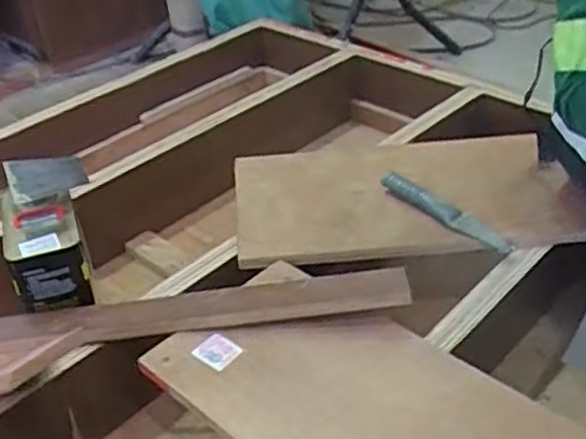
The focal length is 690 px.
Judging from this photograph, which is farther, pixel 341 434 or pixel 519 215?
pixel 519 215

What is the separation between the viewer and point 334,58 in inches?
54.43

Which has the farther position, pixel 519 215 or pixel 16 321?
pixel 519 215

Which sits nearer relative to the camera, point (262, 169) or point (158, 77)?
point (262, 169)

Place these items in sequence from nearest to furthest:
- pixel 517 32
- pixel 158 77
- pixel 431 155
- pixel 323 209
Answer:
1. pixel 323 209
2. pixel 431 155
3. pixel 158 77
4. pixel 517 32

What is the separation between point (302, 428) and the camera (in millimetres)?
684

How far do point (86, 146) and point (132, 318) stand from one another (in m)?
0.656

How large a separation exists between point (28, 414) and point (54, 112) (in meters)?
0.692

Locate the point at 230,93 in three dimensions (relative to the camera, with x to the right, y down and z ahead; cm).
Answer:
(-13.5, -27.1, 148.4)

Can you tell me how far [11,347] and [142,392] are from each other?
175mm

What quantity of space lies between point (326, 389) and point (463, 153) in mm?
488

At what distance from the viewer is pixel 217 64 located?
4.958 ft

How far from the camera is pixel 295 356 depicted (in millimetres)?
758

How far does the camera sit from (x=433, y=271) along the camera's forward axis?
0.935 metres

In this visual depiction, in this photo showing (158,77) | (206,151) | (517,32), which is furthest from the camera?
(517,32)

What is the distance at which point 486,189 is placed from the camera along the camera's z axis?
1.012m

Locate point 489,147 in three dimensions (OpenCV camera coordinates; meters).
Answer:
(0.294, -0.108, 1.052)

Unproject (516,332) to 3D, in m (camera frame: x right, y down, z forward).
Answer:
(0.297, 0.150, 0.935)

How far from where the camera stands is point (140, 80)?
1.317 metres

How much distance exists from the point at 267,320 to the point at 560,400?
15.95 inches

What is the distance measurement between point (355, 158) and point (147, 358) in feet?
1.755

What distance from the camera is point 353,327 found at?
781mm

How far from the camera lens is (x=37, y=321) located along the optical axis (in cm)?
82.7
